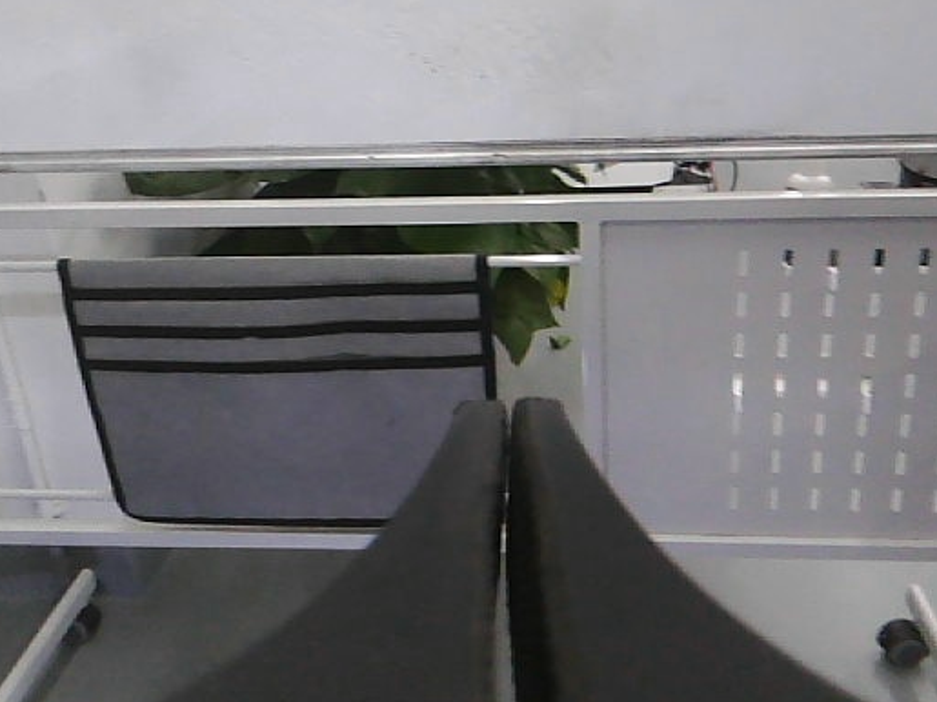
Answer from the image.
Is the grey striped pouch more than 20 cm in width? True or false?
true
